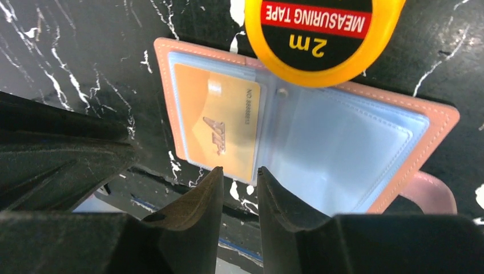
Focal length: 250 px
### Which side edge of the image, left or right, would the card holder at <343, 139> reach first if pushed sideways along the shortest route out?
right

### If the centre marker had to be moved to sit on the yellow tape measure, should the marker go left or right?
right

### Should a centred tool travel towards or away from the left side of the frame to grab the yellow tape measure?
away from

